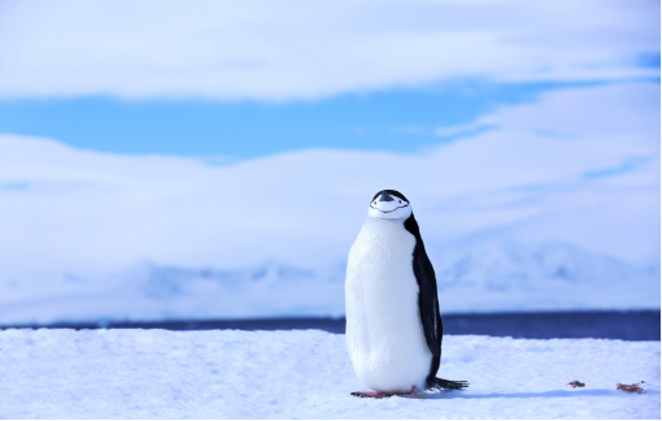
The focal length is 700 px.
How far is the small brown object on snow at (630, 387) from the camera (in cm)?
600.8
